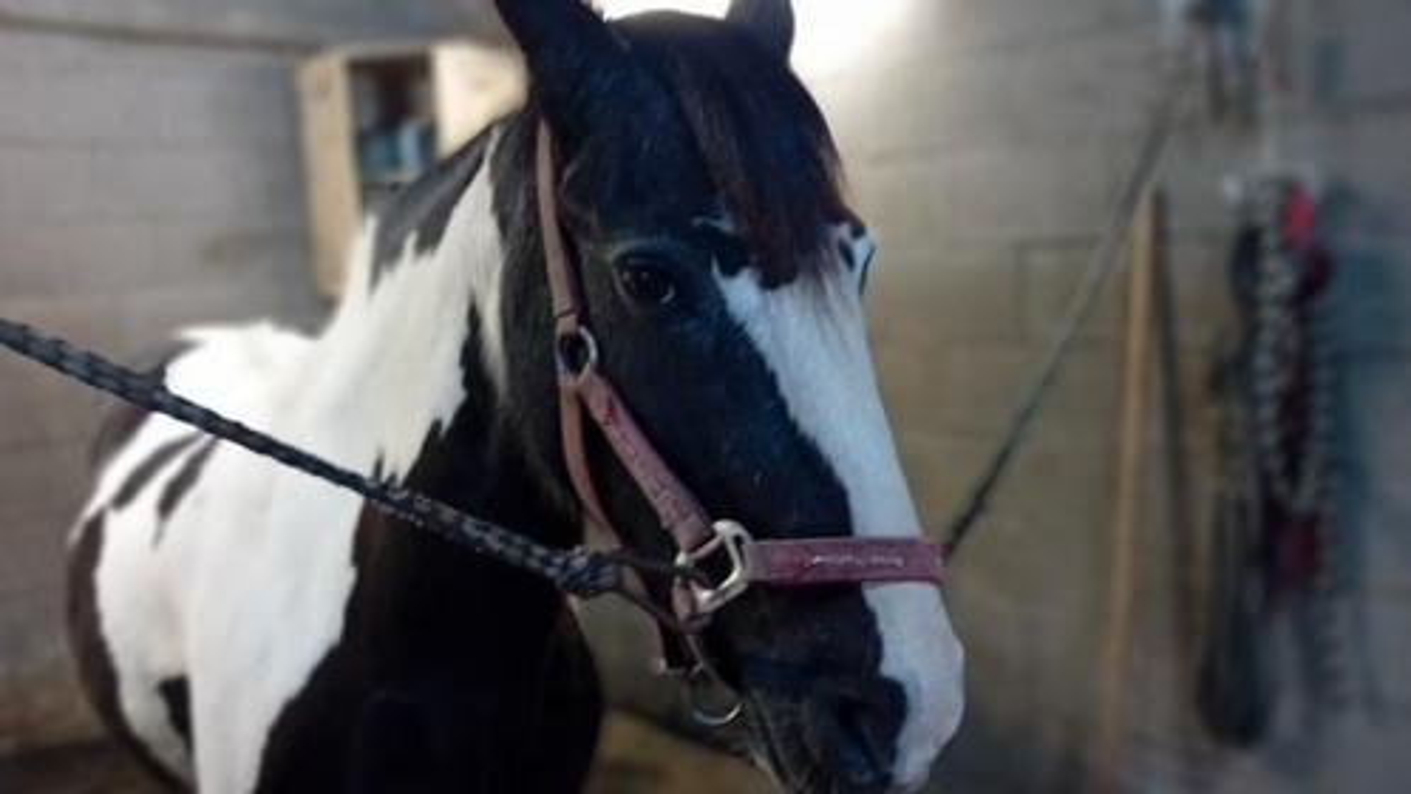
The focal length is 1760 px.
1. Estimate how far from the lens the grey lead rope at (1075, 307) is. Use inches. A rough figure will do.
Roughly 95 in
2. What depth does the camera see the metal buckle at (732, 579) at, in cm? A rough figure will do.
Roughly 125 cm
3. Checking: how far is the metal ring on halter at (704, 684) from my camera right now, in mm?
Roughly 1417 mm
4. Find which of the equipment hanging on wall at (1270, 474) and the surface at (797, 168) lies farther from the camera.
The equipment hanging on wall at (1270, 474)
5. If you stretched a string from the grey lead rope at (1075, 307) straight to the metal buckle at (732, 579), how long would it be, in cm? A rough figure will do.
Roughly 128 cm
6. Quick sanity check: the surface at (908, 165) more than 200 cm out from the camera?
Yep
